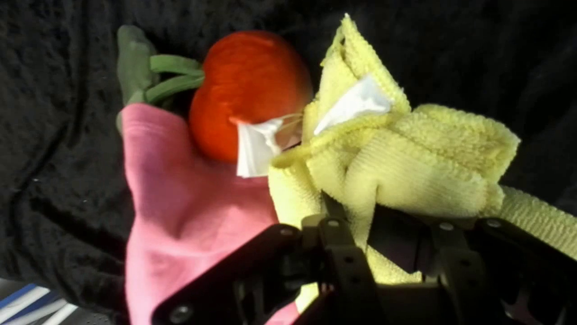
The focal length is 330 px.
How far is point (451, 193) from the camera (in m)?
0.122
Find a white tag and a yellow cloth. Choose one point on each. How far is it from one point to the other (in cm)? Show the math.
White tag: pixel (259, 149), depth ≈ 16.4 cm
Yellow cloth: pixel (419, 160), depth ≈ 12.5 cm
Gap across the image ≈ 6.5 cm
Depth gap = 16.4 - 12.5 = 3.9 cm
Total distance = √(gap across the image² + depth gap²) = √(6.5² + 3.9²) = 7.6 cm
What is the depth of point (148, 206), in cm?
16.4
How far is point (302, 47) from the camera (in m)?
0.219
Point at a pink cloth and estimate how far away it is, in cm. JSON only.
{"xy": [203, 209], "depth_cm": 17.2}
